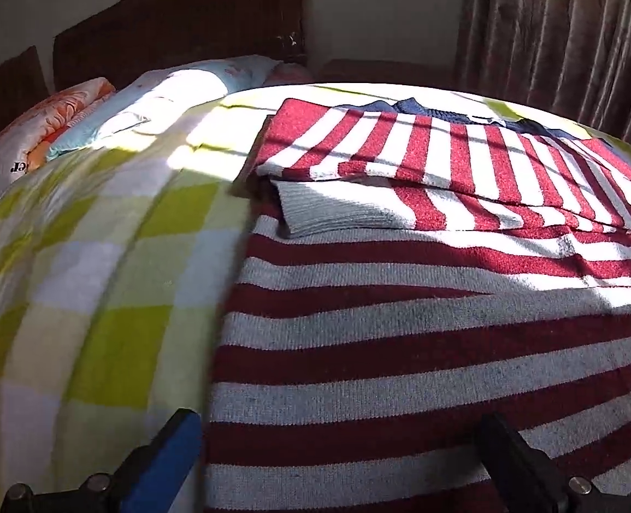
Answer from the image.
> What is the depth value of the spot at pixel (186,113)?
35.9 centimetres
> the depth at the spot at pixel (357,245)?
16.6 centimetres
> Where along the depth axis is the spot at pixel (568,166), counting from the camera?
22.2 centimetres
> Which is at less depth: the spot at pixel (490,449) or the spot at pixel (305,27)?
the spot at pixel (490,449)
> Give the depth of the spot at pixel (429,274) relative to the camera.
15.2 centimetres
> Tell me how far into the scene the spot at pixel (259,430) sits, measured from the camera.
10.6 centimetres
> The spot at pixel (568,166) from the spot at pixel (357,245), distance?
21.6 centimetres
